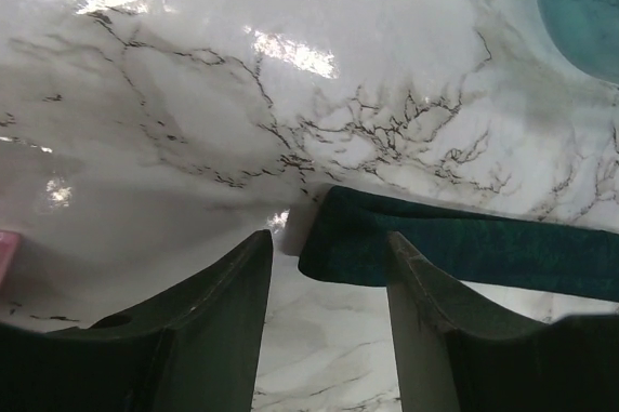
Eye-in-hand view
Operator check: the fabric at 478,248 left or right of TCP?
Pretty sure it's right.
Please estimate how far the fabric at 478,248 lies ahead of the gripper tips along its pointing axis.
The fabric at 478,248 is 1.3in ahead.
